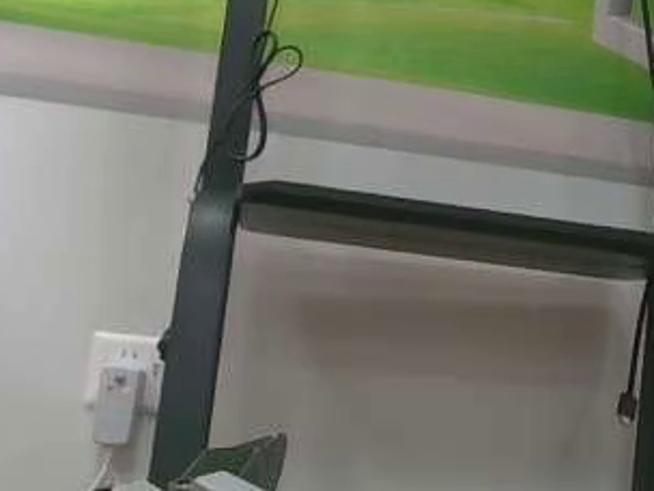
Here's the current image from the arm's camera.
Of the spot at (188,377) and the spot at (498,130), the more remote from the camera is the spot at (498,130).
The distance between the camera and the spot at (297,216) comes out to 0.779m.
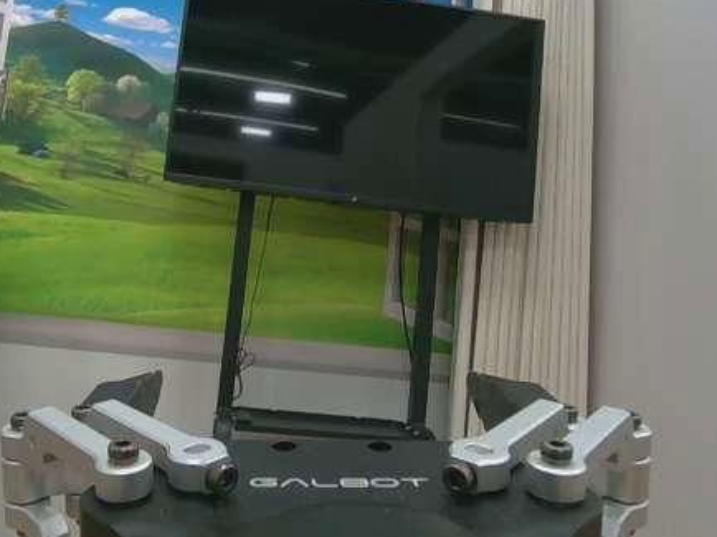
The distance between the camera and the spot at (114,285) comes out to 1.761m.
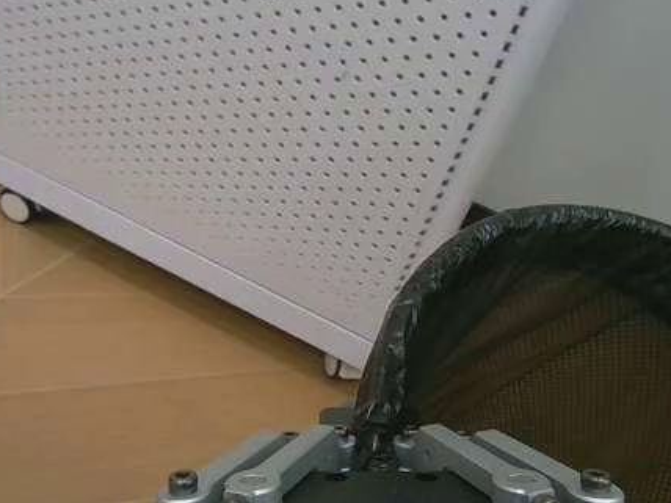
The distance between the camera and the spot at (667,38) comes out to 0.892m.
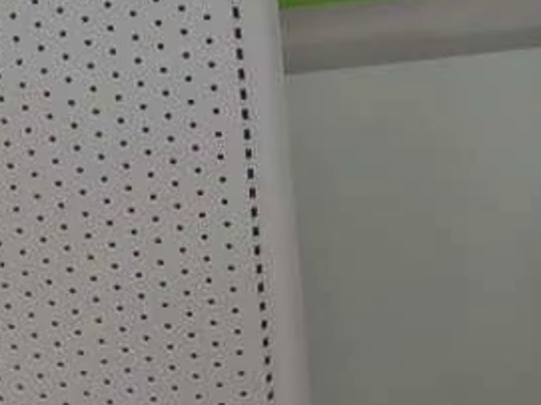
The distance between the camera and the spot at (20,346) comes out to 0.579m.
